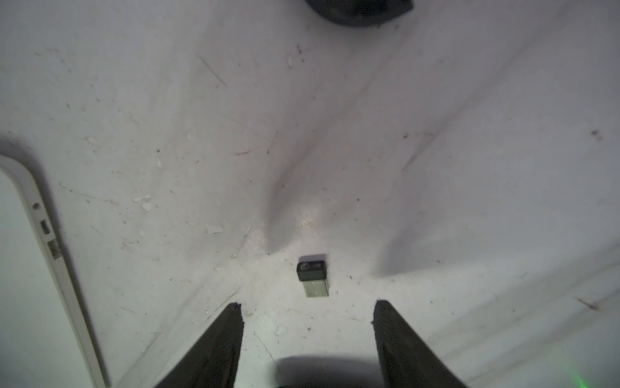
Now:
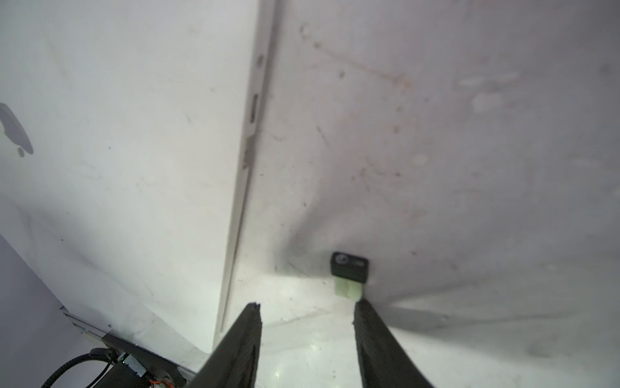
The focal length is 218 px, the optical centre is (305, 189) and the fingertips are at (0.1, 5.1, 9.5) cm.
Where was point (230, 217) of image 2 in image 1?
[60, 300]
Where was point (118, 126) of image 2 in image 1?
out of view
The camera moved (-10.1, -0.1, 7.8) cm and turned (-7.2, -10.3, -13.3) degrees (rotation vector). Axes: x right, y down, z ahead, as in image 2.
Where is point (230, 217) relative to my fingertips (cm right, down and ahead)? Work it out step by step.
Match in image 1: (60, 300)
Lens distortion: small
With the camera's turn undone = (60, 300) rotated by (7.2, 10.3, 13.3) degrees = (129, 210)
Parallax in x = 129 − 230 = -101 px
Pixels from centre = 129 − 305 = -176 px
Depth = (focal length × move right − pixels from centre × move ahead) ÷ parallax = (218 × (-10.1) − (-176) × 7.8) ÷ (-101) = (-2201.8 − (-1372.8)) ÷ (-101) = -829 ÷ (-101) = 8.2 cm
Right of the camera = (x − centre x) × depth ÷ focal length = (230 − 305) × 8.2 ÷ 218 = -2.8 cm
Down from the camera = (y − centre y) × depth ÷ focal length = (217 − 189) × 8.2 ÷ 218 = 1.1 cm
Offset = (right, down, depth) − fingertips = (-2.8, 1.1, 8.2) − (0.1, 5.1, 9.5) = (-2.9, -4.0, -1.3) cm
Between the fingers? no
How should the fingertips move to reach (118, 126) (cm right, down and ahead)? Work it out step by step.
Match in image 1: out of view, so can't triangulate
Depth ≈ 8.5 cm
Right of the camera ≈ -7.3 cm
Down from the camera ≈ -2.3 cm
Offset = (right, down, depth) − fingertips = (-7.3, -2.3, 8.5) − (0.1, 5.1, 9.5) = (-7.4, -7.4, -1.0) cm
Between the fingers? no
